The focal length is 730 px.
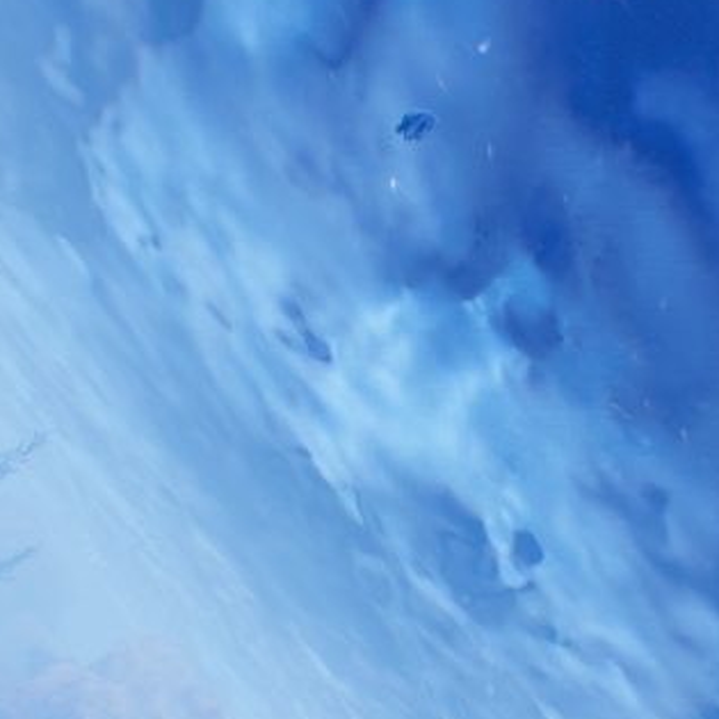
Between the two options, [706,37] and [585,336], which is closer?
[706,37]

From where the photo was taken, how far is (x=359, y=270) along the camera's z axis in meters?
12.5

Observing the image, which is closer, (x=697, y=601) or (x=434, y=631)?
(x=697, y=601)

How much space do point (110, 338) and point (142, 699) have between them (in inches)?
542

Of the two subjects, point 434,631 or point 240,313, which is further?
point 434,631

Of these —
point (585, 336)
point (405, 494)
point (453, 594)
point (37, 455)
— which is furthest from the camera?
point (37, 455)

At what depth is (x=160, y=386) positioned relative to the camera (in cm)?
2322

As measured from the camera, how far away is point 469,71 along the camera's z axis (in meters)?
8.67

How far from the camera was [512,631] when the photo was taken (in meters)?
16.2

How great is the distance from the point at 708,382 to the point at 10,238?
2313 cm

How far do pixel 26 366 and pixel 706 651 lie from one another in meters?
31.7

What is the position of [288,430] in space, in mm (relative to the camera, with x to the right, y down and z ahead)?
(-1722, 1782, 18354)

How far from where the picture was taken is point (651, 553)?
11.3 metres

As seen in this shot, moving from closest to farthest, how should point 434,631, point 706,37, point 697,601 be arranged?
point 706,37
point 697,601
point 434,631

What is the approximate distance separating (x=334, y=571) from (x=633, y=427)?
14.0 metres

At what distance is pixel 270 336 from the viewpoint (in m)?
16.1

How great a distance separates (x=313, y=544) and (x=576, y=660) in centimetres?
914

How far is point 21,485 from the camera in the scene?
6325cm

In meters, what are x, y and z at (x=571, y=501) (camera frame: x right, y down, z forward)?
(3.57, 2.37, 11.99)

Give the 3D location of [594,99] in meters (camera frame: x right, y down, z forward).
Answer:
(2.54, -2.79, 7.74)

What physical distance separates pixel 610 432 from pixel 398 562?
9.33 m

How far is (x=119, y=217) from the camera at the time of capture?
18.0m

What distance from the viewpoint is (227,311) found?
16.9 metres
